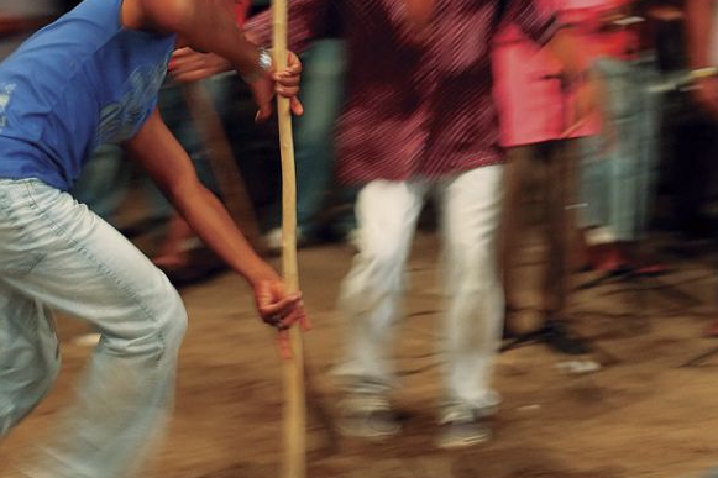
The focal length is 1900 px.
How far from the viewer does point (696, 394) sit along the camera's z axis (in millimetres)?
7070

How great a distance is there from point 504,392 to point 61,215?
8.69 ft

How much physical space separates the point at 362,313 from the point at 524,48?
5.21 ft

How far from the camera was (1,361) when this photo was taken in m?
5.15

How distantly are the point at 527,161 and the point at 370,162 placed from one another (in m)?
1.37

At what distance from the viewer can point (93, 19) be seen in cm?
511

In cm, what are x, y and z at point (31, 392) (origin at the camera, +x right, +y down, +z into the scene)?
(-90, 42, 527)

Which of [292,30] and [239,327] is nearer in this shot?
[292,30]

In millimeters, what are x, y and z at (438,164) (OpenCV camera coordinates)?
(262, -245, 6288)

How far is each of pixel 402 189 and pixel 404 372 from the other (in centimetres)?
138

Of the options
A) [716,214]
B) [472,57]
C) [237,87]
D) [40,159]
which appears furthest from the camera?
[237,87]

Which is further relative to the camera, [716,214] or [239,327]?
[716,214]

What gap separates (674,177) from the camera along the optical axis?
9.69 m

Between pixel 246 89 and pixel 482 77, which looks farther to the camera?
pixel 246 89

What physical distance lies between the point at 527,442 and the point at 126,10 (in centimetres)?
228

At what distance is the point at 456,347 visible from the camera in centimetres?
645

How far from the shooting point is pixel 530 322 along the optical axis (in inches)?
316

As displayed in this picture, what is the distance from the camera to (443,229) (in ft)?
21.1

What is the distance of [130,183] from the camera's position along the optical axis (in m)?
11.0

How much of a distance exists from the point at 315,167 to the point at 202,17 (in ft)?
14.0

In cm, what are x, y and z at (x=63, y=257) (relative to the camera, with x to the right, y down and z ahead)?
(-77, 5, 497)

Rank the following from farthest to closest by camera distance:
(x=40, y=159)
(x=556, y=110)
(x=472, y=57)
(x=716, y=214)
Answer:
(x=716, y=214)
(x=556, y=110)
(x=472, y=57)
(x=40, y=159)

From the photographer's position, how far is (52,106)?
5.02m
